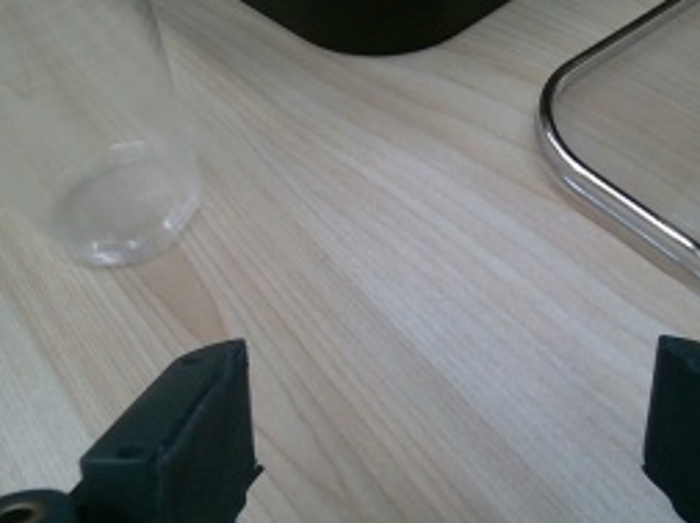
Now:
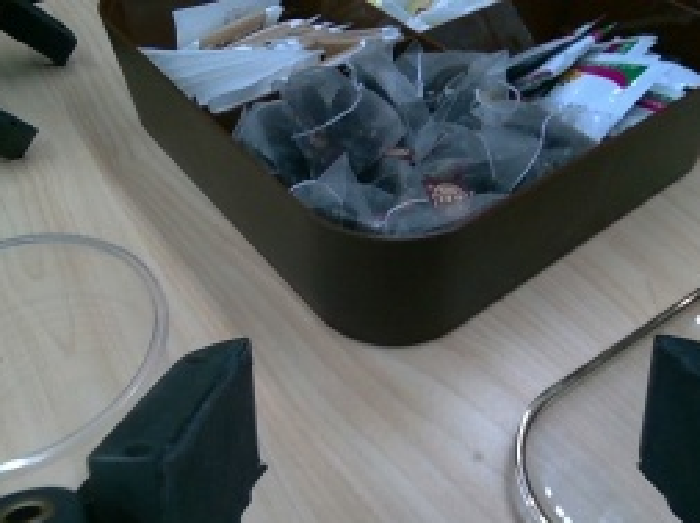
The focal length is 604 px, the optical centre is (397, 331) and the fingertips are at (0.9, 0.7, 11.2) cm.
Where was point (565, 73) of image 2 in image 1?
out of view
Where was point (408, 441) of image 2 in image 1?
[423, 131]
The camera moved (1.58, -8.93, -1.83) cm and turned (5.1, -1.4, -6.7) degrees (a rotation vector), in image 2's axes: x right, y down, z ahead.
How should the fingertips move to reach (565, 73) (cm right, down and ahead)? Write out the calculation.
In image 1: out of view, so can't triangulate
Depth by eye ~ 31.0 cm
Right of the camera ~ 8.7 cm
Down from the camera ~ -13.4 cm
From the fingertips = (right, down, depth) - fingertips = (8.7, -13.4, 31.0) - (0.9, 0.7, 11.2) = (7.8, -14.1, 19.8) cm
Is that point where the fingertips would close? no
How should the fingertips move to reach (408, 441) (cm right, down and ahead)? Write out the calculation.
In image 1: (423, 131)
Lens distortion: small
Corrected for the turn = (423, 131) rotated by (-5.1, 1.4, 6.7) degrees = (457, 194)
Shift in y = 194 - 441 = -247 px
Pixels from centre = 194 - 331 = -137 px
Depth = (focal length * move down - pixels from centre * move ahead) / shift = (604 * (-8.93) - (-137) * (-1.83)) / (-247) = (-5393.72 - 250.71) / (-247) = -5644.43 / (-247) = 22.9 cm
Right of the camera = (x - centre x) * depth / focal length = (408 - 397) * 22.9 / 604 = 0.4 cm
Down from the camera = (y - centre y) * depth / focal length = (441 - 331) * 22.9 / 604 = 4.2 cm
From the fingertips = (right, down, depth) - fingertips = (0.4, 4.2, 22.9) - (0.9, 0.7, 11.2) = (-0.5, 3.5, 11.7) cm
Is that point where the fingertips would close? no
